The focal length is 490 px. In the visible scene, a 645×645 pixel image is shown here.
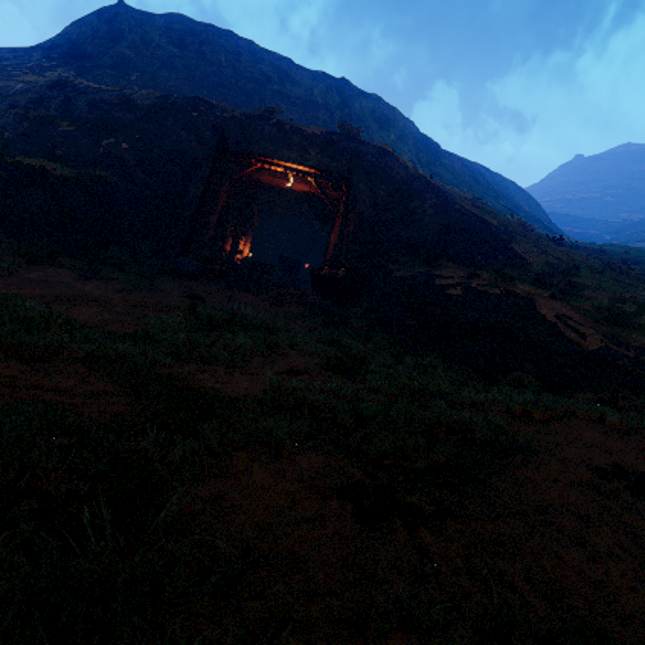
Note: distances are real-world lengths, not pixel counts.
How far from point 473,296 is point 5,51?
145ft

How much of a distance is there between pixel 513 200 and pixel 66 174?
6356 cm

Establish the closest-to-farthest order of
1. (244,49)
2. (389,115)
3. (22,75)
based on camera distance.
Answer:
(22,75) < (244,49) < (389,115)

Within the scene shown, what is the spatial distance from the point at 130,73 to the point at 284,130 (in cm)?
2318

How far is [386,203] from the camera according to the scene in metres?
20.0

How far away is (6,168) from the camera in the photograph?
1496 centimetres

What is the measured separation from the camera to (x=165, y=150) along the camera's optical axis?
795 inches

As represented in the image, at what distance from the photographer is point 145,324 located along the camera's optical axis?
770 cm

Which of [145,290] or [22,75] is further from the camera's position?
[22,75]

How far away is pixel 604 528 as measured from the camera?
3.53 meters

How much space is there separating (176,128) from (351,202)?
8.80 meters

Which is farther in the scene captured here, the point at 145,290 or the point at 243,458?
the point at 145,290

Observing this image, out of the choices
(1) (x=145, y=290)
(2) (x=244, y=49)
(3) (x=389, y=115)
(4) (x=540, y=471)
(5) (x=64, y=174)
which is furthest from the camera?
(3) (x=389, y=115)

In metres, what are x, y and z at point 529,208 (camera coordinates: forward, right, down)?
(72.97, 31.98, -17.63)

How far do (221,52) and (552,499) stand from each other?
1939 inches

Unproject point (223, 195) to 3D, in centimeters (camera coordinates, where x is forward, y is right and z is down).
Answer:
(1893, -385, -497)

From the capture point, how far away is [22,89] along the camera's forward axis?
24841 millimetres

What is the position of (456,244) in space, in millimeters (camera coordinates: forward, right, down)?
(19050, 5357, -3106)

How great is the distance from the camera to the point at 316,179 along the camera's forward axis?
672 inches

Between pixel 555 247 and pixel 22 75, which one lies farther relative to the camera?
pixel 22 75

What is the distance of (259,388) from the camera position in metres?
5.08

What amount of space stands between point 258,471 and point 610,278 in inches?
790

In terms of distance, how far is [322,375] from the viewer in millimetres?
7092
